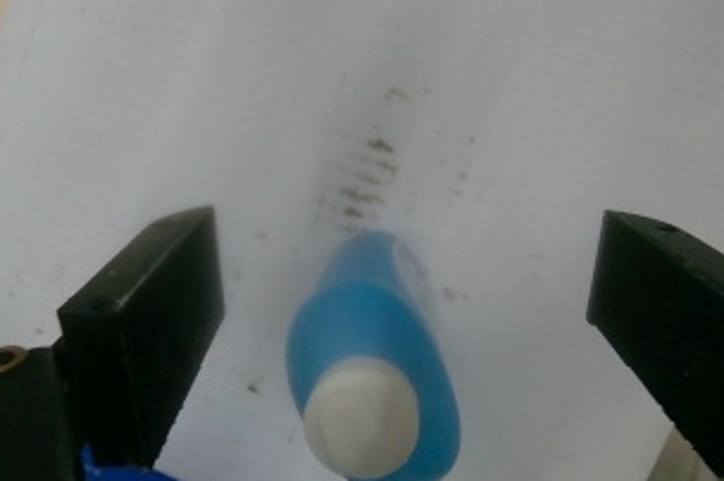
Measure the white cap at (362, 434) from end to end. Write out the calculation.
Physical span ≈ 3.2 cm
Edge pixels: (362, 358), (362, 477)
Apparent span = 477 - 358 = 119 px
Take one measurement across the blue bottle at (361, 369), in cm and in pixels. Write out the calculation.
Physical span ≈ 4.9 cm
Edge pixels: (291, 388), (436, 349)
Apparent span = √((436 - 291)² + (388 - 349)²) = 150 px
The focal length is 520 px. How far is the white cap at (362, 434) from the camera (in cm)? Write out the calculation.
Distance from the camera = focal length · physical span / apparent span = 520 · 3.2 / 119 = 14.0 cm
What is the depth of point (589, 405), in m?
0.33
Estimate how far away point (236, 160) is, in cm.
33.0
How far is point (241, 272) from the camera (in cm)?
33.7
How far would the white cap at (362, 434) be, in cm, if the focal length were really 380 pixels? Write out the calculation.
Distance from the camera = focal length · physical span / apparent span = 380 · 3.2 / 119 = 10.2 cm
